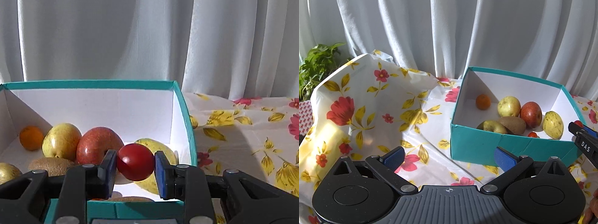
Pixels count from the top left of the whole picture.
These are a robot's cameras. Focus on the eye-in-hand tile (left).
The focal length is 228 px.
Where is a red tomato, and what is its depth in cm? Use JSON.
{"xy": [135, 162], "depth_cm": 13.1}
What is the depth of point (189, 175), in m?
0.087
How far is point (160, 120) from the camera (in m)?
0.343
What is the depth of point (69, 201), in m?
0.067
